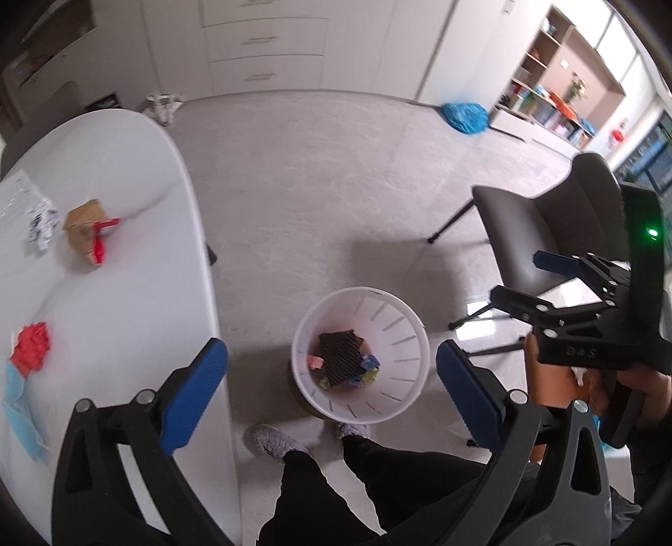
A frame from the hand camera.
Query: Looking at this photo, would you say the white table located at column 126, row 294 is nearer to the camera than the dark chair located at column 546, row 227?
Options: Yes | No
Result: Yes
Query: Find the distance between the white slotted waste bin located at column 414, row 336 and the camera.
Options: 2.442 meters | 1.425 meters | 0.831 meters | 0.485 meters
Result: 0.485 meters
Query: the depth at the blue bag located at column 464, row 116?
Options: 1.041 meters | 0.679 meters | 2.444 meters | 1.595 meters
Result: 1.595 meters
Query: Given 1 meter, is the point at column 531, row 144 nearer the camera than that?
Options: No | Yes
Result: No
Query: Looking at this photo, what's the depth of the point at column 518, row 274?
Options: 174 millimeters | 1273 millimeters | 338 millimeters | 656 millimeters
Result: 656 millimeters
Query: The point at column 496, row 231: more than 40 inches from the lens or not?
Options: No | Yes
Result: No
